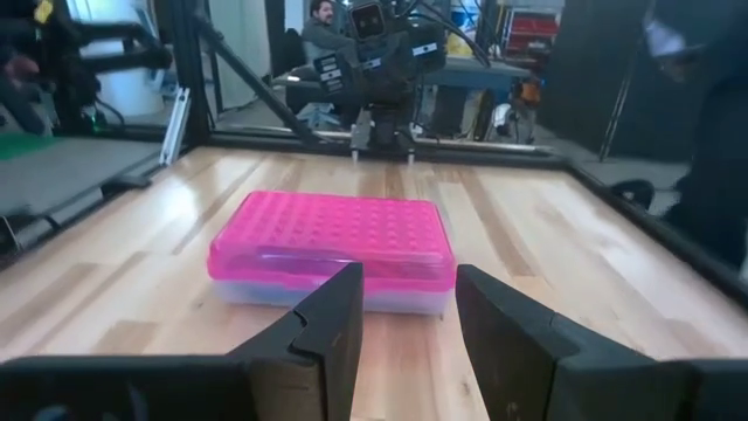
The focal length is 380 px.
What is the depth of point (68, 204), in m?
0.483
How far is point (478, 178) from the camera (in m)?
0.677
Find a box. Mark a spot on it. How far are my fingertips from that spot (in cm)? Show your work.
Where the fingertips would meet: at (410, 277), depth ~ 10.9 cm
Box: at (333, 239), depth ~ 32.6 cm
Forward = object depth - fingertip depth = 32.6 - 10.9 = 21.7 cm
Right of the fingertips ~ -4.5 cm
Down from the fingertips ~ 0.4 cm
Total distance = sqrt(forward**2 + right**2 + down**2) = sqrt(21.7**2 + (-4.5)**2 + 0.4**2) = 22.2 cm
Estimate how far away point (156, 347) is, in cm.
28.8
